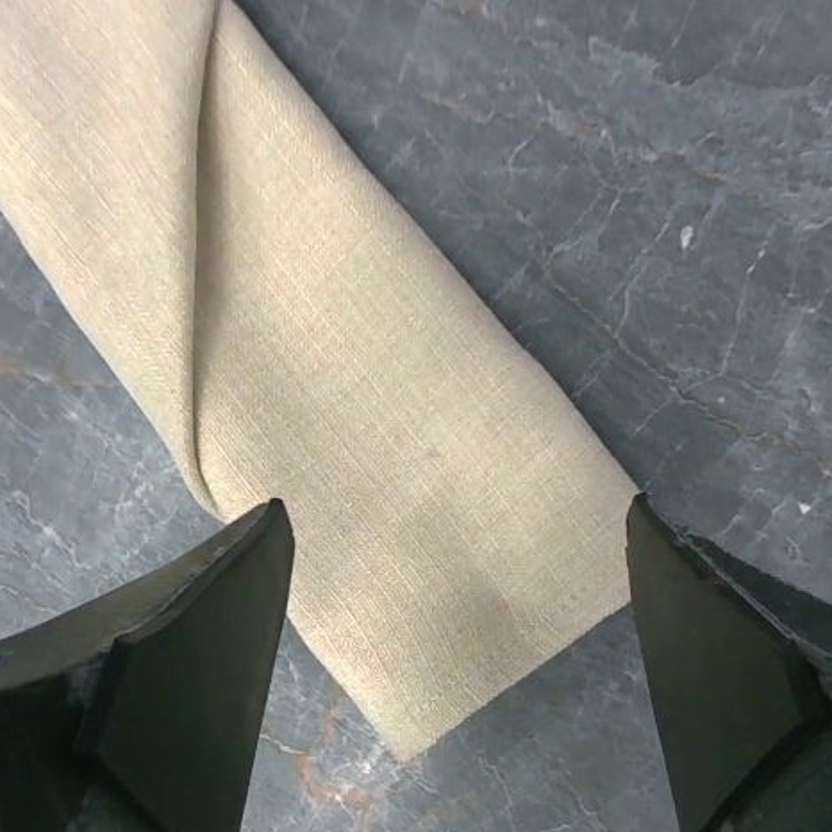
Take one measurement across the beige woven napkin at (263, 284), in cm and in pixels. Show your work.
True size ≈ 8.3 cm
Opposite edges: (127, 386), (385, 195)
Size in pixels = √((385 - 127)² + (386 - 195)²) = 321 px
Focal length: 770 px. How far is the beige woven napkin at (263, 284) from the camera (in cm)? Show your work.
Distance from the camera = focal length · true size / size in pixels = 770 · 8.3 / 321 = 19.9 cm
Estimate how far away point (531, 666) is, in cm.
18.4
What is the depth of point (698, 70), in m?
0.208
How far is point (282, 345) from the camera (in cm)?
20.5
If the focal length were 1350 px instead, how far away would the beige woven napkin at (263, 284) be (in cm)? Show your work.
Distance from the camera = focal length · true size / size in pixels = 1350 · 8.3 / 321 = 34.9 cm
